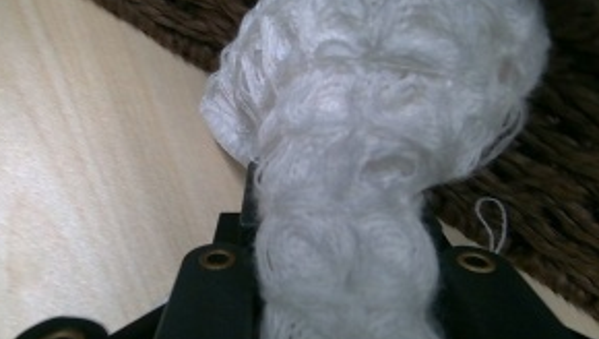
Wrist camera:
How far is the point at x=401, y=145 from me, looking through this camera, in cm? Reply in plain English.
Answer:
About 6.9 cm from the camera.
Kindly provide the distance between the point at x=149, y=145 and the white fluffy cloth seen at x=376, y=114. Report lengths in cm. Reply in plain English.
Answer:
My estimate is 7.2 cm.
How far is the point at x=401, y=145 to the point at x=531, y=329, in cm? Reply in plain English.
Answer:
3.0 cm
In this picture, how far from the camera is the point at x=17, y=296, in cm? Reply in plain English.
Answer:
9.9 cm, roughly.
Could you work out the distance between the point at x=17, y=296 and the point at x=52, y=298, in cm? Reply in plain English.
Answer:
About 0.8 cm, straight-line.
